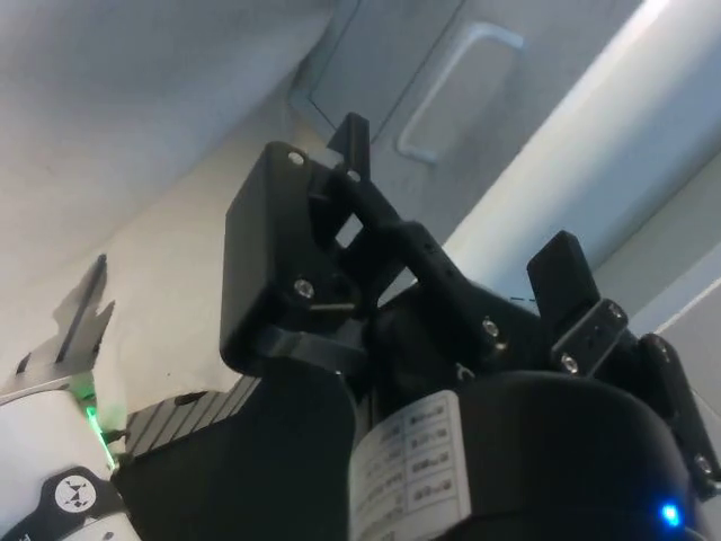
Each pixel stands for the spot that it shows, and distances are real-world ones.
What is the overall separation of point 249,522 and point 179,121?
81.5cm

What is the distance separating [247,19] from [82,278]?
0.892 ft

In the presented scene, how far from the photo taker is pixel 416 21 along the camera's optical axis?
502mm

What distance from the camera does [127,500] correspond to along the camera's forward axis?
3.480 ft

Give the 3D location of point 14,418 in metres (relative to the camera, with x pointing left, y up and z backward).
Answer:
(0.336, -0.131, -0.666)

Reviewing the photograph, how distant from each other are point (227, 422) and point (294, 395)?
5.07 inches

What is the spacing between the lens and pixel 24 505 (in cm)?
63.2

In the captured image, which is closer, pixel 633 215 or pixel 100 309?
pixel 633 215

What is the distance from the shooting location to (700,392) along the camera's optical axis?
130.4 centimetres

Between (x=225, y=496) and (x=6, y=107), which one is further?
(x=225, y=496)

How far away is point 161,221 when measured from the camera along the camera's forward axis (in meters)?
0.624

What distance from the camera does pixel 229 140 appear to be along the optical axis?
594 millimetres

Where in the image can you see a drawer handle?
(437, 85)

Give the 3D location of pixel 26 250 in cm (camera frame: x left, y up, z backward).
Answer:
(26.1, 2.5, -53.7)

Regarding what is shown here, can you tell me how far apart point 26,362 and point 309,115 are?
1.212 ft

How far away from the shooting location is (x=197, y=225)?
66.6 cm

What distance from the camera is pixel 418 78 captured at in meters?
0.510

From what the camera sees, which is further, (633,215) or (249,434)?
(249,434)
